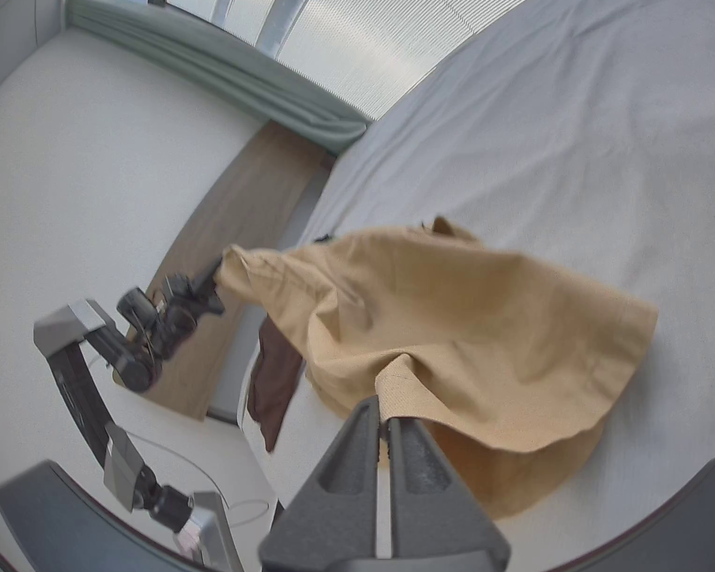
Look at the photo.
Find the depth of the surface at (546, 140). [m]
Approximately 0.191 metres.
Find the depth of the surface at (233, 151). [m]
Approximately 1.092 metres.
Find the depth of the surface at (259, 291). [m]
Approximately 0.275 metres.
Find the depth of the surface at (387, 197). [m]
Approximately 0.483 metres.
